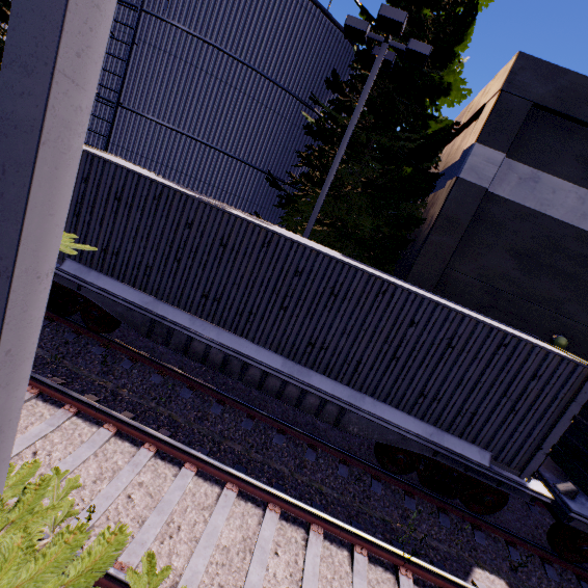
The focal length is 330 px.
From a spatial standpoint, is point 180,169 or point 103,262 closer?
point 103,262

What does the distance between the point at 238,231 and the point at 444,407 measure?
558 cm

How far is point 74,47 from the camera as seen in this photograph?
1032mm

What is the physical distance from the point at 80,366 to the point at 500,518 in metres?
10.2

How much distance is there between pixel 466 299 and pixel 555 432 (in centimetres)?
510

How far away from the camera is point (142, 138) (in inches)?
488

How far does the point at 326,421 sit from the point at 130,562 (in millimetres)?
4272

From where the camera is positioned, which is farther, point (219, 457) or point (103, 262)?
point (103, 262)

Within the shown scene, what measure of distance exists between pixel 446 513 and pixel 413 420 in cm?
223

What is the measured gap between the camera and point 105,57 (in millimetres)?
11886

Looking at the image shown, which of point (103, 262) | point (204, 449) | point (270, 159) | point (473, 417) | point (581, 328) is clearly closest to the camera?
point (204, 449)

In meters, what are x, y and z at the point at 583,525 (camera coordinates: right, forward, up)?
(5.74, 6.54, -4.61)

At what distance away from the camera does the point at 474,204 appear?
1023 centimetres

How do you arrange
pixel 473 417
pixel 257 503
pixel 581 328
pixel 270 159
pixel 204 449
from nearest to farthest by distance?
1. pixel 257 503
2. pixel 204 449
3. pixel 473 417
4. pixel 581 328
5. pixel 270 159

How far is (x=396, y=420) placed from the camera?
22.4 ft

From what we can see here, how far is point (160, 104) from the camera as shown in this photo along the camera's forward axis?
1219cm

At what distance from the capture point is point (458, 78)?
1194 cm

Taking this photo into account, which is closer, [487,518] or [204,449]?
[204,449]

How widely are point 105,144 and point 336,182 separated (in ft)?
27.5

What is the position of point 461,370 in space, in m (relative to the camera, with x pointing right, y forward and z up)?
(3.35, 6.66, -1.54)

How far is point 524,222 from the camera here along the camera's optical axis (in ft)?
33.8

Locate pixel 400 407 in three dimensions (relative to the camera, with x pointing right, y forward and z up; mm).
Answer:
(2225, 6928, -2398)

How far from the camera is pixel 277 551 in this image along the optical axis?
189 inches
